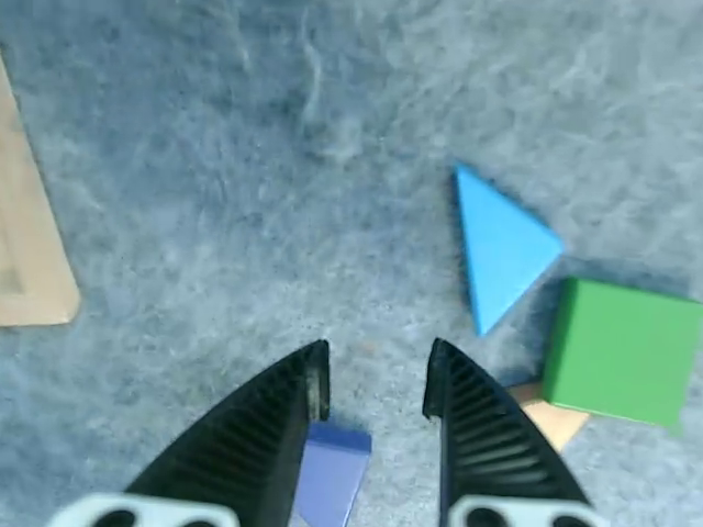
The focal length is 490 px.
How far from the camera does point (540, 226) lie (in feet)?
0.405

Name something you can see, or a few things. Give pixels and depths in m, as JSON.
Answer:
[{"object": "green square", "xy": [622, 348], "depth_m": 0.131}, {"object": "light blue triangle", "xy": [499, 246], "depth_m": 0.125}]

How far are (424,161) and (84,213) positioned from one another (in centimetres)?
9.1

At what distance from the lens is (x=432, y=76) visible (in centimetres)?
11.7

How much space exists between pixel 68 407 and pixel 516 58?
0.544 feet

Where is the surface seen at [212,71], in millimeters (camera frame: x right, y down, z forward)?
(-36, -46, 118)

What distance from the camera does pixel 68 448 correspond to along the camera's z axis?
0.166m

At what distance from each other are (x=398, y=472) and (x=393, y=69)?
126 millimetres

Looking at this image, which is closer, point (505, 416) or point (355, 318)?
point (505, 416)

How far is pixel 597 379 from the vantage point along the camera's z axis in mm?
132

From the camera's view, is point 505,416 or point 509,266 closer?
point 505,416

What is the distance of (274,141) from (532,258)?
0.071 m

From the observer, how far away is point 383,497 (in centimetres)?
17.1

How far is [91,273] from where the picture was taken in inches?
5.50

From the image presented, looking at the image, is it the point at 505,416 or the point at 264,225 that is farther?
the point at 264,225

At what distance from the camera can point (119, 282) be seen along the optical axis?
0.140 meters

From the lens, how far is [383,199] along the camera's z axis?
12.9 cm

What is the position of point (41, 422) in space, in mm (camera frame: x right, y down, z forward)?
(-105, 51, 161)
